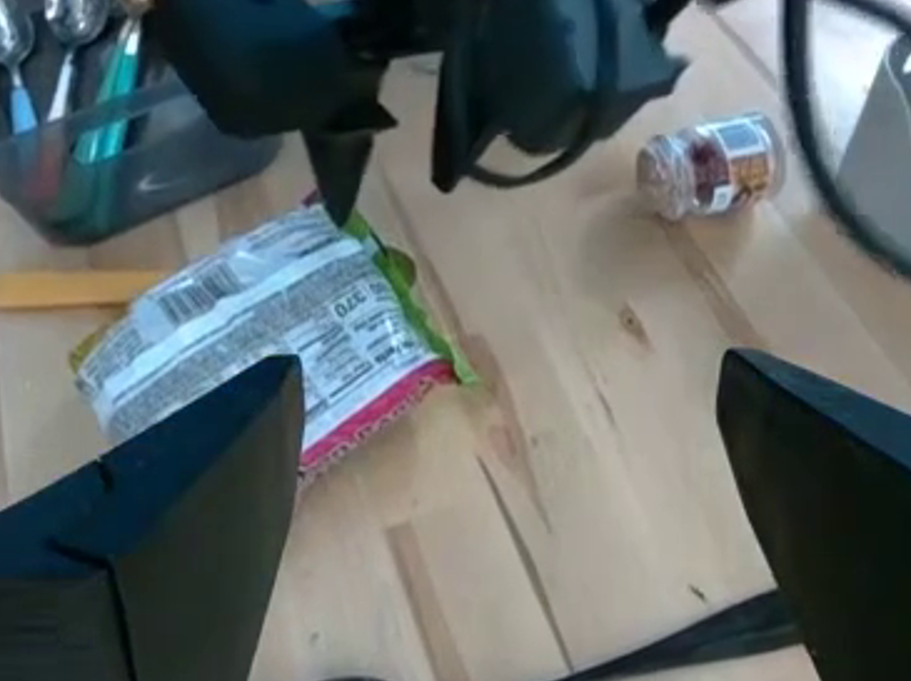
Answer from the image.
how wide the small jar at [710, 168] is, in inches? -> ~1.5 in
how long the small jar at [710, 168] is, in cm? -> ~6.3 cm
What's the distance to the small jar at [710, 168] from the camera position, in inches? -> ~13.8 in
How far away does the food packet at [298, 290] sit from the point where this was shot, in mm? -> ~304 mm
